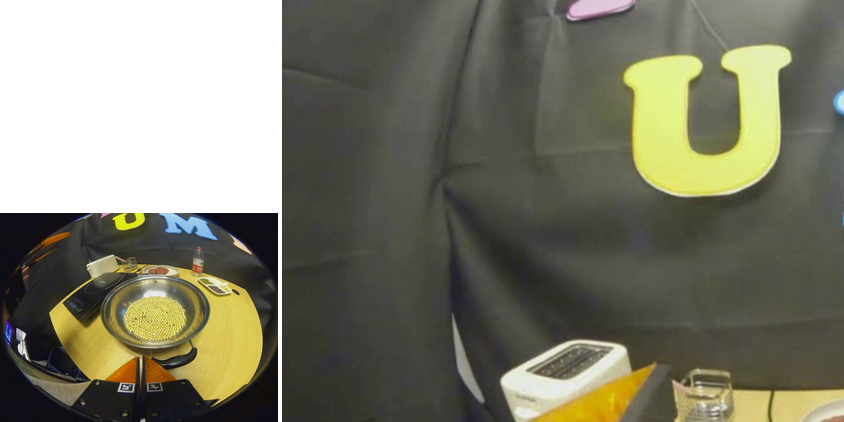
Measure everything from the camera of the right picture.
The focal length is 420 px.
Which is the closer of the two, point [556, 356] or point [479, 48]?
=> Point [556, 356]
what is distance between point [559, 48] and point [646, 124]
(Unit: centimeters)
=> Approximately 34.8 centimeters
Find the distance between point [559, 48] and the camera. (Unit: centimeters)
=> Approximately 96.1 centimeters
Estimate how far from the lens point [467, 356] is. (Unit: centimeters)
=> Approximately 108.0 centimeters
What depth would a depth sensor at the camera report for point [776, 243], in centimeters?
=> Approximately 69.1 centimeters
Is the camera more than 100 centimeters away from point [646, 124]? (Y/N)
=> N
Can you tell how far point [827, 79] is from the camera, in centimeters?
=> Approximately 63.6 centimeters
